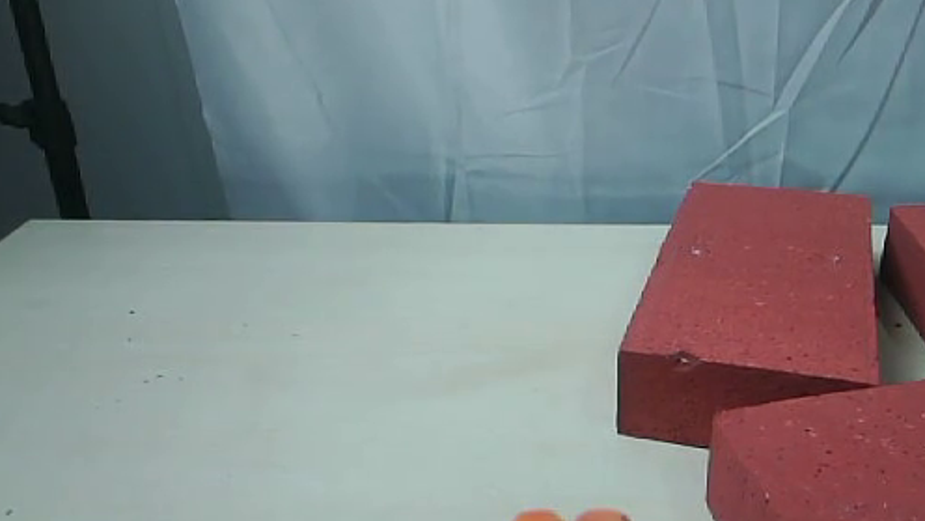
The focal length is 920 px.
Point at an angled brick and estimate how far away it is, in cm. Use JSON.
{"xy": [759, 295], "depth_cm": 48.5}
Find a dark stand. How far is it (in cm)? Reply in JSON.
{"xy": [51, 122], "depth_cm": 71.9}
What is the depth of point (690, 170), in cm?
71.6
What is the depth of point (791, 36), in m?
0.67
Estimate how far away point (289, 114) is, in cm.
70.5
